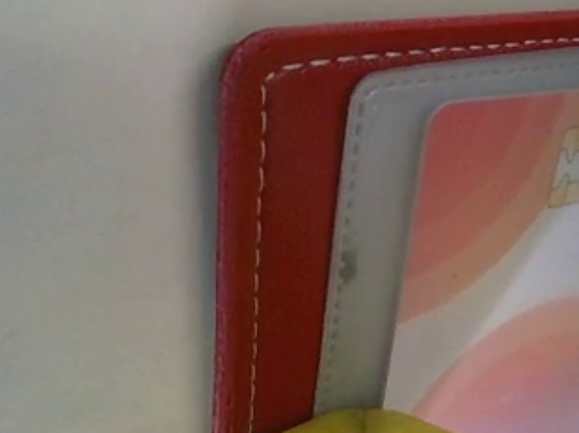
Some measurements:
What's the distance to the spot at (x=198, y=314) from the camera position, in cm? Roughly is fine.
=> I'd estimate 8 centimeters.
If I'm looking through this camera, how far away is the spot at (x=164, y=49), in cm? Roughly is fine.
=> It's about 7 centimeters away.
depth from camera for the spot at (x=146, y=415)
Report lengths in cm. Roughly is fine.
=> Close to 8 centimeters.
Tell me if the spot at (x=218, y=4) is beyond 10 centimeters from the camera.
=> No.
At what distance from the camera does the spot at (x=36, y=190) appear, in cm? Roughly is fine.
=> Around 7 centimeters.
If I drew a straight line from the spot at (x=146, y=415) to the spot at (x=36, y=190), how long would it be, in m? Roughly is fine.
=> Roughly 0.03 meters in a straight line.
